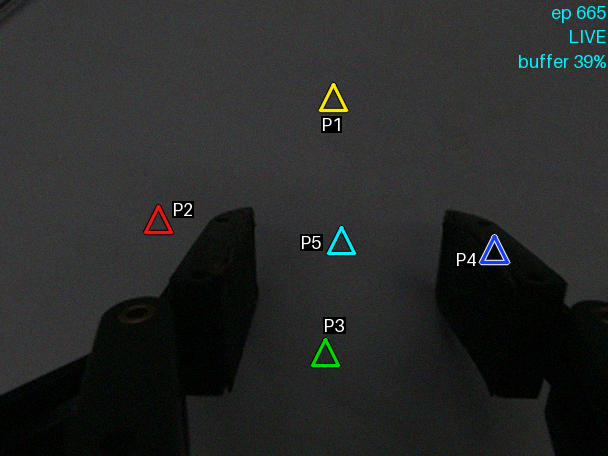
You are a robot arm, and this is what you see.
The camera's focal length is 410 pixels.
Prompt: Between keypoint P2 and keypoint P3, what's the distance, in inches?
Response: Roughly 2.5 inches

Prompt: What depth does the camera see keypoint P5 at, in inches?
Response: Roughly 4.9 inches

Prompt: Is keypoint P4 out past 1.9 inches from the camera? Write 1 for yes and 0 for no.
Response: 1

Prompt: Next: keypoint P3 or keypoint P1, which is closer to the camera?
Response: Keypoint P3

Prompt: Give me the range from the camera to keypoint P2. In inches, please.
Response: Roughly 5.0 inches

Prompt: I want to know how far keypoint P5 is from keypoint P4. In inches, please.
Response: Roughly 2.1 inches

